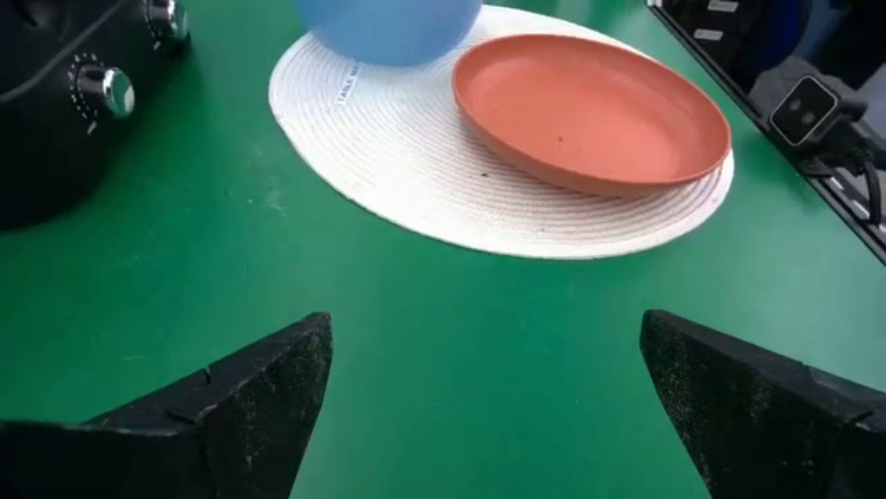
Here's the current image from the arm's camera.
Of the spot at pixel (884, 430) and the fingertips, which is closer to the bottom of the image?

the spot at pixel (884, 430)

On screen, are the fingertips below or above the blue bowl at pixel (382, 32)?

below

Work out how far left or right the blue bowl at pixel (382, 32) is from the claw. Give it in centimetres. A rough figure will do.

left 6 cm

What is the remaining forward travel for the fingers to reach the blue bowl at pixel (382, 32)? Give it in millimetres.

284 mm

